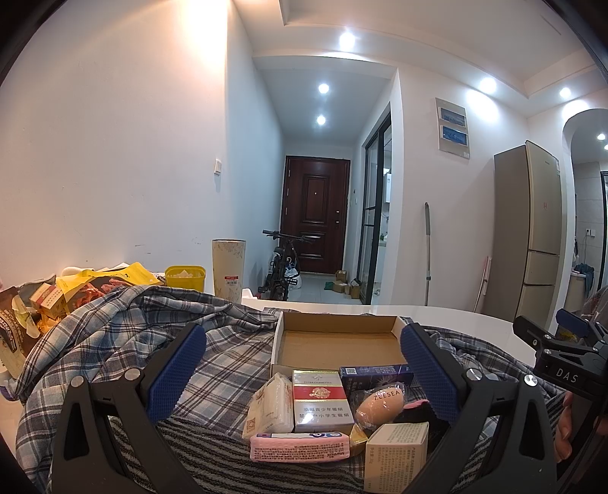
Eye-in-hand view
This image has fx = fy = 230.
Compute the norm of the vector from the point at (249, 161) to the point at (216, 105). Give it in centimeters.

about 89.8 centimeters

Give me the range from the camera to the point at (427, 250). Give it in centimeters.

about 157.2 centimeters

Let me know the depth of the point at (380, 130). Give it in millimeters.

about 2385 millimeters

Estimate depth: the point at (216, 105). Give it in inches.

about 44.3 inches

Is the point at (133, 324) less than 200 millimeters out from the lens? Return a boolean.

false

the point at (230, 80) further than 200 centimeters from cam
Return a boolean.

false

